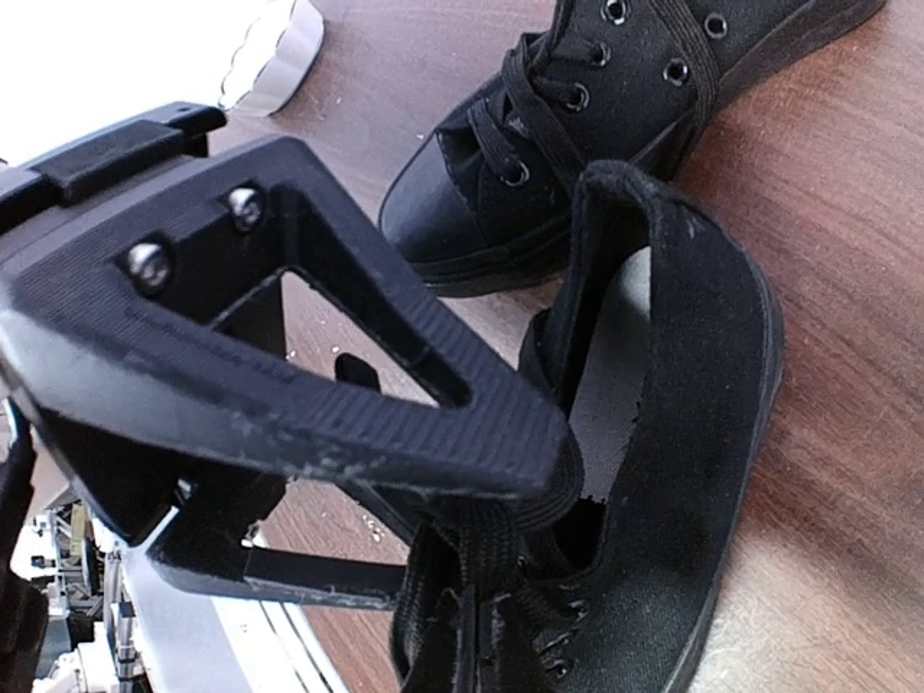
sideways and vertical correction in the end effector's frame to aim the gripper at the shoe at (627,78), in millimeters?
Move 47 mm right and 109 mm up.
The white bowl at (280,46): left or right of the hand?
The white bowl at (280,46)? left.
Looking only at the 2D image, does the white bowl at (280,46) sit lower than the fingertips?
No.
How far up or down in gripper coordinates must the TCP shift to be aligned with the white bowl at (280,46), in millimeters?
The gripper should go 181 mm up.
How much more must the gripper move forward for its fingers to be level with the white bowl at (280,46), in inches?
The white bowl at (280,46) is 14.0 in ahead.
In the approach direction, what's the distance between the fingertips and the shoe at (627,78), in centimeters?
9.0 cm or so.
